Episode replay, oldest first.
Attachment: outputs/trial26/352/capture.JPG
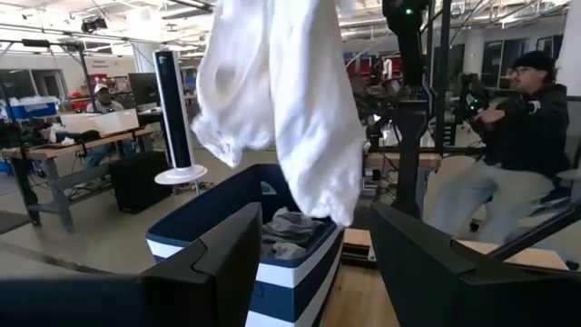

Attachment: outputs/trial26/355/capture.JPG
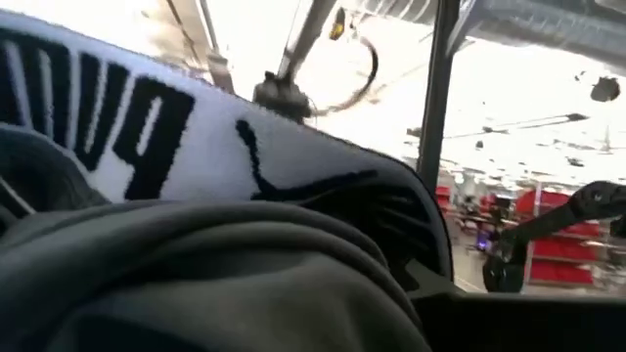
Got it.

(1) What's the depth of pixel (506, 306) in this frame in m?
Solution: 0.04
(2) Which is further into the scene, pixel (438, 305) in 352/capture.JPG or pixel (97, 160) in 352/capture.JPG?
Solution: pixel (97, 160) in 352/capture.JPG
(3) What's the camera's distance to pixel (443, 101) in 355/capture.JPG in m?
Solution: 0.57
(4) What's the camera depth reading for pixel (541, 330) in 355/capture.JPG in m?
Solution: 0.04
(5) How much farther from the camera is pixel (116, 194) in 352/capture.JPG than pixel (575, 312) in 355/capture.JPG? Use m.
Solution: 3.40
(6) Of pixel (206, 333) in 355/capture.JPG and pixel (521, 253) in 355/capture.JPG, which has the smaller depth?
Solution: pixel (206, 333) in 355/capture.JPG
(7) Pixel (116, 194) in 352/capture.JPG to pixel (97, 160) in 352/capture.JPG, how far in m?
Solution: 0.47
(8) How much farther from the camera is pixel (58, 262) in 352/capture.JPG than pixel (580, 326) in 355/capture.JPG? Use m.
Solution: 2.48
